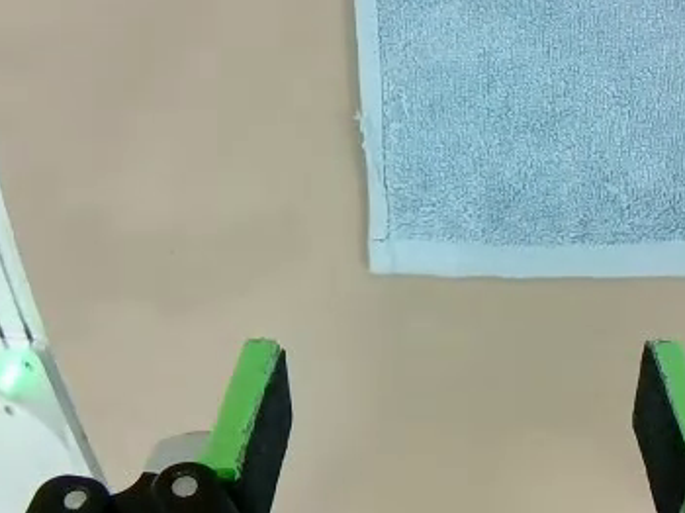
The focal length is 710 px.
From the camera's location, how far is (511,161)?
264 mm

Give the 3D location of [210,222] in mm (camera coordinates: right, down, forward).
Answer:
(-56, -14, 296)

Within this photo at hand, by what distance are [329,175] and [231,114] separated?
45mm

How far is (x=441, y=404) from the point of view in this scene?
328 millimetres

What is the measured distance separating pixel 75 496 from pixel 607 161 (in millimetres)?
226

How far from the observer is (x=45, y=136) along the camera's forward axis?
0.946 ft

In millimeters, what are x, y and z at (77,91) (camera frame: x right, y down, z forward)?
(-112, -66, 276)

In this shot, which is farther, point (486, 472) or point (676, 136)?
point (486, 472)

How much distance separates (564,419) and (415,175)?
14.4cm

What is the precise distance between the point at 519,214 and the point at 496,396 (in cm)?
9.5

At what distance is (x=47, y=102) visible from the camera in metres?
0.28

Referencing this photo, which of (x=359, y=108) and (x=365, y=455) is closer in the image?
(x=359, y=108)

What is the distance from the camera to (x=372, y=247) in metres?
0.29

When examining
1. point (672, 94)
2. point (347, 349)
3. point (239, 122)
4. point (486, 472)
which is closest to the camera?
point (672, 94)

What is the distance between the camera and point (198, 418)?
0.35 metres

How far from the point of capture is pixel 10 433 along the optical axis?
541 millimetres

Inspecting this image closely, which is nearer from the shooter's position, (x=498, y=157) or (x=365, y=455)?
(x=498, y=157)

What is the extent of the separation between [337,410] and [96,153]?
0.16 meters

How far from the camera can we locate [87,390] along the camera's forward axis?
1.178 feet

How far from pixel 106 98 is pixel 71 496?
0.695 feet

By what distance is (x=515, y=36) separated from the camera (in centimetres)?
24.0

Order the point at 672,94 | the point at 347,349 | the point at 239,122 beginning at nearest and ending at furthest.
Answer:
1. the point at 672,94
2. the point at 239,122
3. the point at 347,349

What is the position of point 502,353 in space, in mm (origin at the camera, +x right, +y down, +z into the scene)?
(70, 44, 309)
